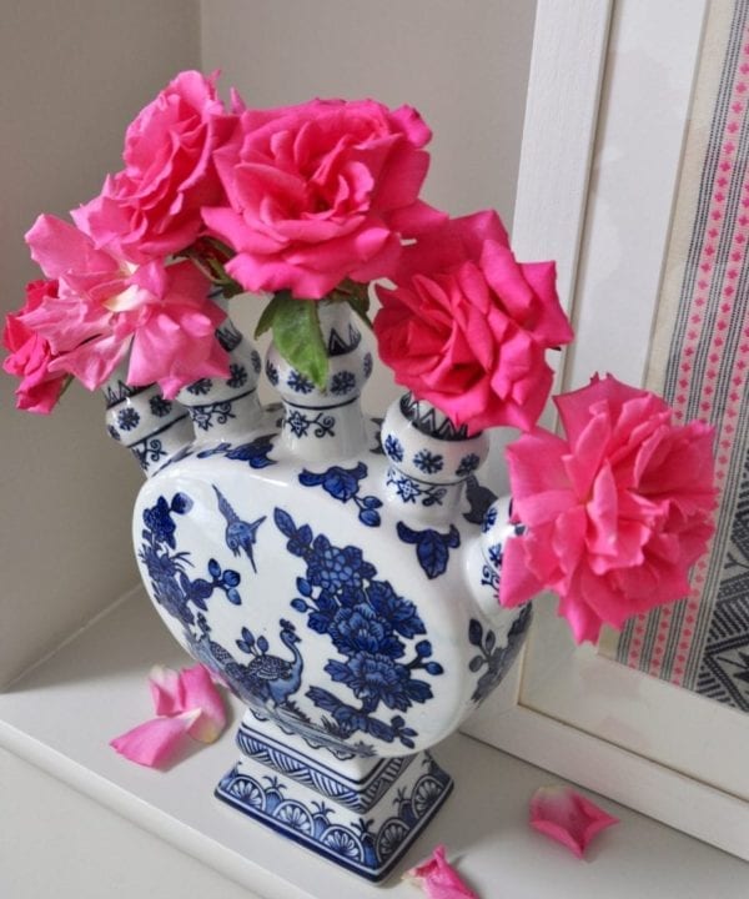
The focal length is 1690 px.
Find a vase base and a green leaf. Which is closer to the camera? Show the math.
Vase base: at (326, 814), depth ≈ 68.6 cm
Green leaf: at (300, 336), depth ≈ 54.8 cm
Depths: 54.8 < 68.6
Closer to the camera: green leaf
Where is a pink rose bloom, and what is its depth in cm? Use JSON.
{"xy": [609, 506], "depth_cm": 52.1}
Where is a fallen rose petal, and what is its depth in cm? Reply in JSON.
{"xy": [175, 716], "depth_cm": 75.3}
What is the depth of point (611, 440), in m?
0.53
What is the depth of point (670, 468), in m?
0.54
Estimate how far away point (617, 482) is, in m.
0.53
